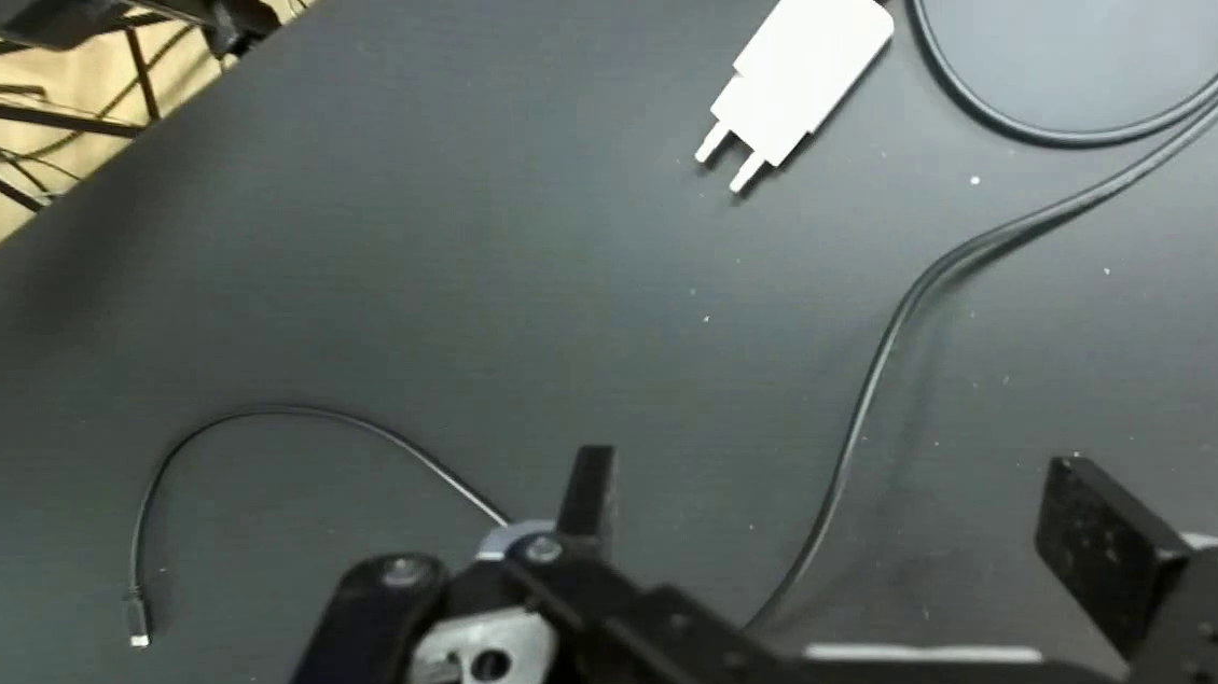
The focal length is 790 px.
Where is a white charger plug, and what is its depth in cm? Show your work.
Pixel: (806, 55)
Edges: (743, 48), (827, 115)
Size in pixels = √((827 - 743)² + (115 - 48)²) = 107 px
Physical size ≈ 4.3 cm
Distance from the camera = focal length × physical size / size in pixels = 790 × 4.3 / 107 = 31.7 cm
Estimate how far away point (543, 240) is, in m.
0.362
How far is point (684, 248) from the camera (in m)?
0.344
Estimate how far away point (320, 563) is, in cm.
42.8
